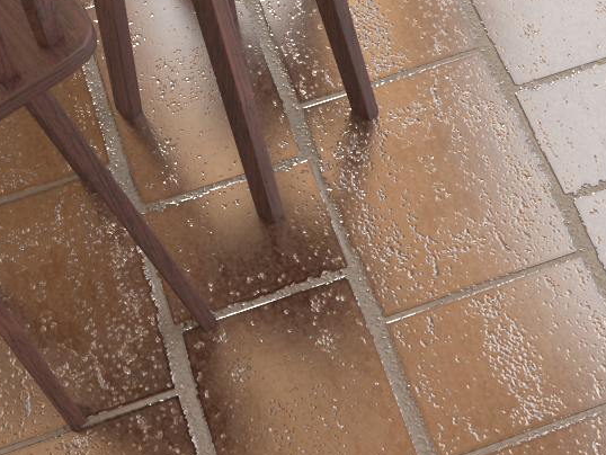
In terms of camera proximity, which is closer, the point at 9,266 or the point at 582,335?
the point at 582,335

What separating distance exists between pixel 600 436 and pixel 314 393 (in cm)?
53

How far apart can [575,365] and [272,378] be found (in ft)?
1.87

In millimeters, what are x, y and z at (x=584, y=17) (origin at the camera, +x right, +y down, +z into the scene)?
(613, -457, 2182)

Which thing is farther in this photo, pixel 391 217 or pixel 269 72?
pixel 269 72

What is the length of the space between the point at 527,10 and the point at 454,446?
99cm

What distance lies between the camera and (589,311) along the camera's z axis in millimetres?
1875

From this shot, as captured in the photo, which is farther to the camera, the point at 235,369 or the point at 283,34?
the point at 283,34

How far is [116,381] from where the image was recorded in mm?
1894

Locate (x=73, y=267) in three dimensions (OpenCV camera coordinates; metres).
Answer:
(-0.45, 0.08, 2.01)

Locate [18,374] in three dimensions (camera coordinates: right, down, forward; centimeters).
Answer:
(-54, 28, 192)

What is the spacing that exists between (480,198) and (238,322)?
54 centimetres

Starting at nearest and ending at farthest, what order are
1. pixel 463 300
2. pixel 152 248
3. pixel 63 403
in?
pixel 152 248 → pixel 63 403 → pixel 463 300

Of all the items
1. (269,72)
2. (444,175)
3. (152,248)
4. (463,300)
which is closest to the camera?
(152,248)

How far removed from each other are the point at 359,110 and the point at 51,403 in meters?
0.85

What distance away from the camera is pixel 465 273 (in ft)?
6.34

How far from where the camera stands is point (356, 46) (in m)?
1.92

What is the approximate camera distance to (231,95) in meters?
1.73

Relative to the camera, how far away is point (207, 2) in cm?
155

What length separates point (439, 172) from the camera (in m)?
2.04

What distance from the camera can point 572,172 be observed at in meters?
2.01

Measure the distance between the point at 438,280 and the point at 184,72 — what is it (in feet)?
2.39

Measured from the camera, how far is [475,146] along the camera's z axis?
2.06m
